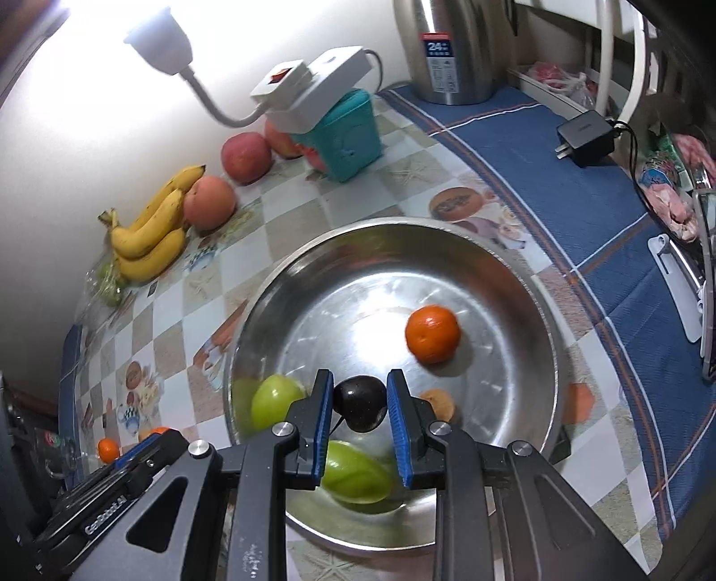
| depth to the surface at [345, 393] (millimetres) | 119 |
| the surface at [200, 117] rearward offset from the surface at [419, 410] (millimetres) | 203 |
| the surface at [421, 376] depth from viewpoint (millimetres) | 180 |
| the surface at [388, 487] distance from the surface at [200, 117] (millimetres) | 499 |
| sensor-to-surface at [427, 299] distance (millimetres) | 199 |
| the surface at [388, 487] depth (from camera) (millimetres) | 141 |
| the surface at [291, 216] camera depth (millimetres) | 277 |
